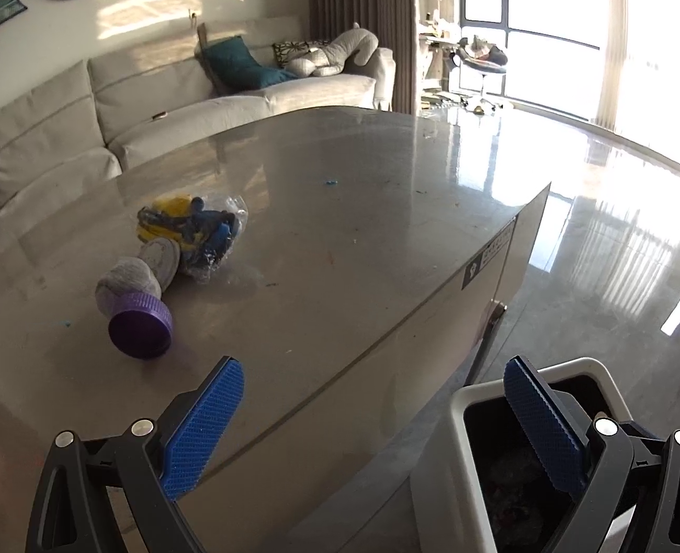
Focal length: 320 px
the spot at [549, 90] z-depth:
8.4 feet
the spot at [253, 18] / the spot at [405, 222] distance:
8.1 feet
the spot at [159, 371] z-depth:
0.6 feet
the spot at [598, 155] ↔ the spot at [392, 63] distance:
5.8 feet
